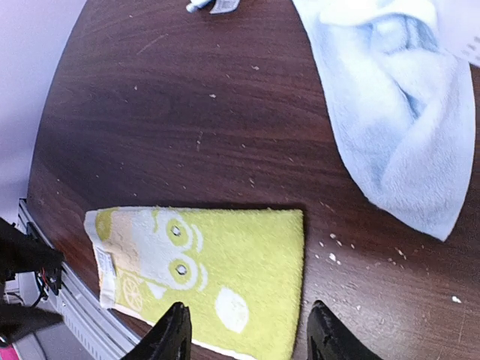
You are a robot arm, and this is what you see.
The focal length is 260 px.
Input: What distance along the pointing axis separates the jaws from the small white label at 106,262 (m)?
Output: 0.133 metres more.
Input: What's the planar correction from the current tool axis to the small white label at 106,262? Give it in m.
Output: It's 0.164 metres to the left and 0.107 metres down.
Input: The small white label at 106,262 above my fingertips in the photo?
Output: Yes.
